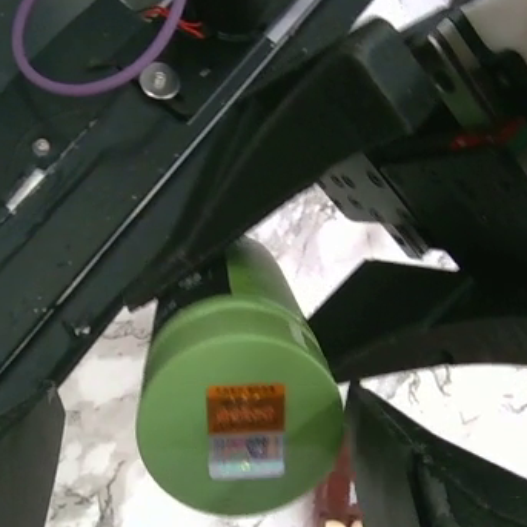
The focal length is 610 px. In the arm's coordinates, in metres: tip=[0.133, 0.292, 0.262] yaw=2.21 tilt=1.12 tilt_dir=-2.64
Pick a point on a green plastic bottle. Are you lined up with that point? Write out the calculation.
Green plastic bottle: pixel (240, 420)
Where the gripper would land if lowered vertically: (200, 407)
Gap right in the image ≈ 0.007 m
Gap up in the image ≈ -0.004 m
Image right, in the arm's axes = (cos(yaw), sin(yaw)) = (cos(2.21), sin(2.21)) = (-0.597, 0.803)
Image up, in the arm's axes = (-sin(yaw), cos(yaw)) = (-0.803, -0.597)
Move = gap right × image right + gap up × image up = 0.007 × (-0.597, 0.803) + (-0.004) × (-0.803, -0.597) = (-0.001, 0.008) m
Target = tip + move = (0.133, 0.292) + (-0.001, 0.008) = (0.132, 0.300) m
Length of the move = √((-0.001)² + 0.008²) = 0.008 m
Lined up (within 0.02 m)? 0.008 < 0.02, so yes
